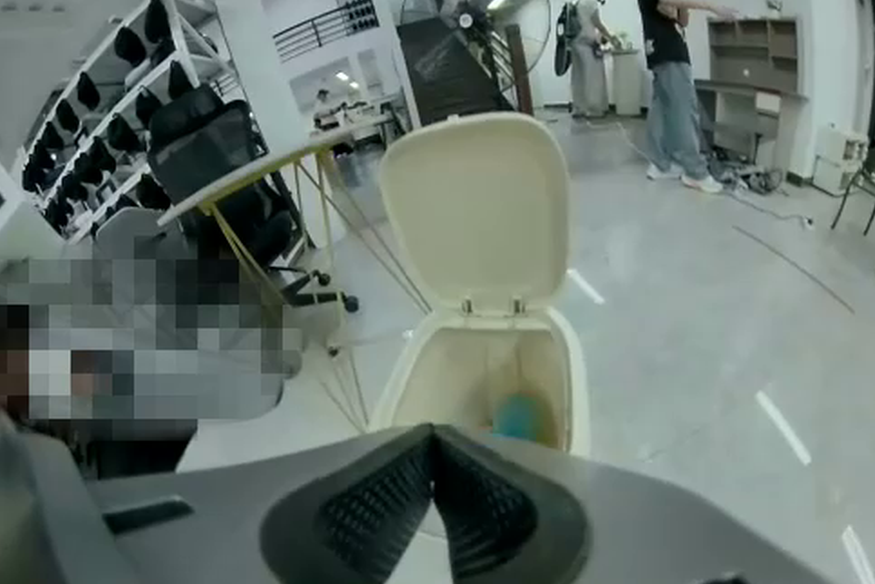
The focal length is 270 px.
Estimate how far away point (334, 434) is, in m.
0.696
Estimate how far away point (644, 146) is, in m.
1.836
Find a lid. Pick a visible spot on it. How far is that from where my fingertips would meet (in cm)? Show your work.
Where the fingertips would meet: pixel (423, 419), depth ≈ 10.7 cm
Lid: pixel (473, 189), depth ≈ 25.7 cm
Forward = object depth - fingertip depth = 25.7 - 10.7 = 15.0 cm
Right of the fingertips ≈ 4.0 cm
Down from the fingertips ≈ -15.2 cm
Total distance = √(forward² + right² + down²) = √(15.0² + 4.0² + (-15.2)²) = 21.7 cm
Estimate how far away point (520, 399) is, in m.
0.462
